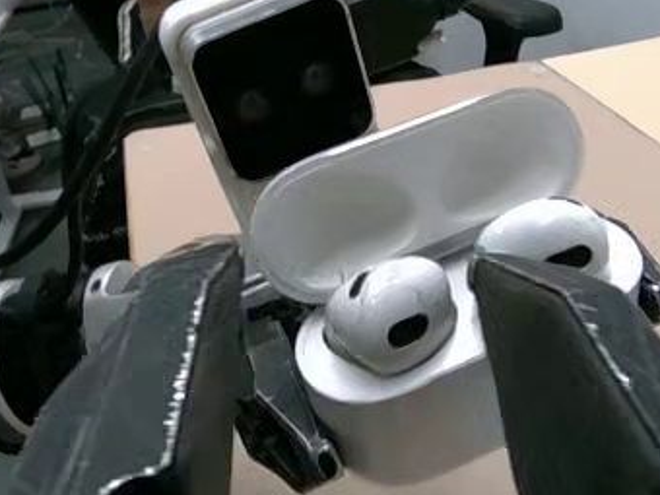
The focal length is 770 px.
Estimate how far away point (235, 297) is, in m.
0.086
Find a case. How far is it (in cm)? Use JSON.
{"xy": [416, 187], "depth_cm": 14.0}
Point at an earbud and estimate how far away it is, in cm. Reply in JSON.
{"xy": [393, 313], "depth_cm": 11.5}
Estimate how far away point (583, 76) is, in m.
0.688
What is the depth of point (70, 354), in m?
0.311
